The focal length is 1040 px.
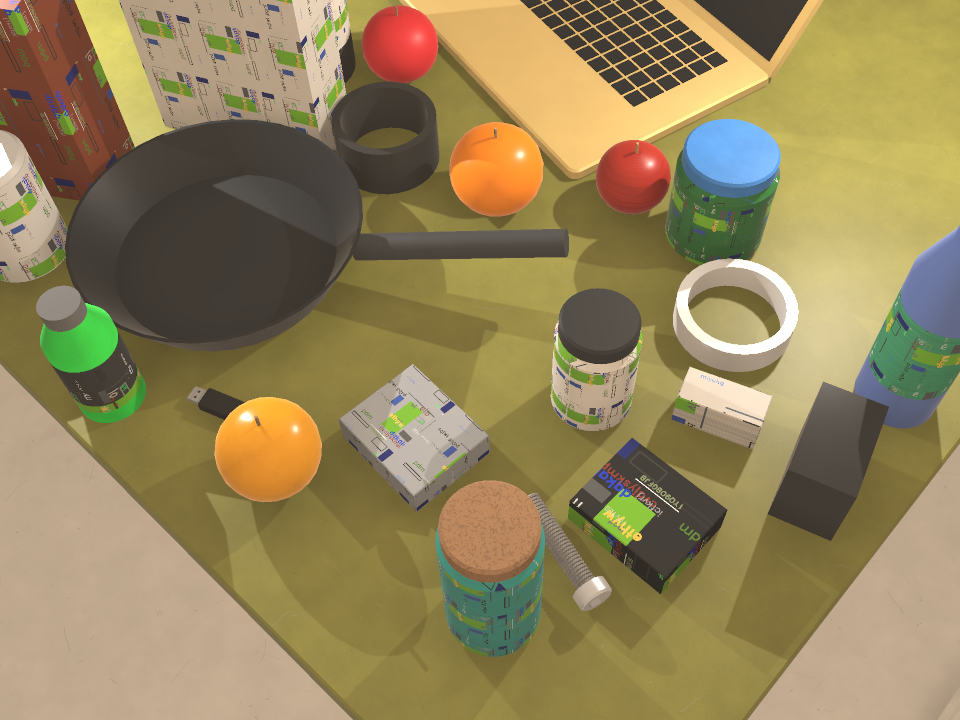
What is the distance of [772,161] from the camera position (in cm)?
79.5

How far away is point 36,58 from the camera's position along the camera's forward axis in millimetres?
788

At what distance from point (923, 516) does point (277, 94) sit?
108.7 cm

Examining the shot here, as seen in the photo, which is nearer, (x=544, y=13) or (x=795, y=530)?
(x=795, y=530)

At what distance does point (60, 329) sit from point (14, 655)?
86.7 centimetres

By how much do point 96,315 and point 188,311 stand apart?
119 millimetres

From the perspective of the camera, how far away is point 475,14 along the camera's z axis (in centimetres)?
103.7

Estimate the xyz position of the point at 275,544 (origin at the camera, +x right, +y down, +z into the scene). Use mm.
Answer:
(-144, 130, 735)

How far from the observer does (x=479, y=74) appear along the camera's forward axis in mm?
988

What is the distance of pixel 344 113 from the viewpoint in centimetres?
91.9

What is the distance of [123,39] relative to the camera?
3.439 ft

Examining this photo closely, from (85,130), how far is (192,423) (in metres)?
0.274

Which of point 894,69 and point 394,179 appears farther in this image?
point 894,69

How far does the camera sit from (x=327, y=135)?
92.5 cm

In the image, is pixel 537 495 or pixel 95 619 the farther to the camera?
pixel 95 619

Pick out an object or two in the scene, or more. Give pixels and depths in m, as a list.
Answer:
- pan (240,235): 0.892 m
- bottle (89,356): 0.729 m

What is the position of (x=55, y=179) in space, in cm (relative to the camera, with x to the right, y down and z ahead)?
(-36.8, -15.7, 90.7)

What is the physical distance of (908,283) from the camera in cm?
68.5
